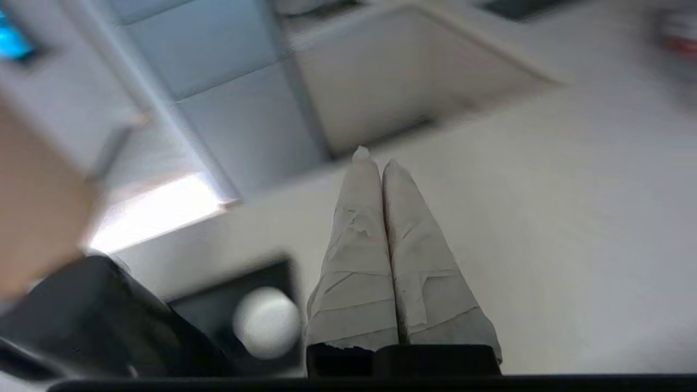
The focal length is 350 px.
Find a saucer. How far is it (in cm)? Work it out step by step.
Position in the image: (267, 323)
Opposite edges: (244, 345), (290, 300)
Apparent size = sqrt((290 - 244)**2 + (345 - 300)**2) = 64 px
Real size ~ 9.8 cm
Distance = focal length * real size / apparent size = 350 * 9.8 / 64 = 53.6 cm
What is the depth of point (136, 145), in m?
3.231
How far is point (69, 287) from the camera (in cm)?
41.4
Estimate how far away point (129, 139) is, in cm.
336.6
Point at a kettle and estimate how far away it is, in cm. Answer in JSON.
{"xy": [98, 321], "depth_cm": 41.8}
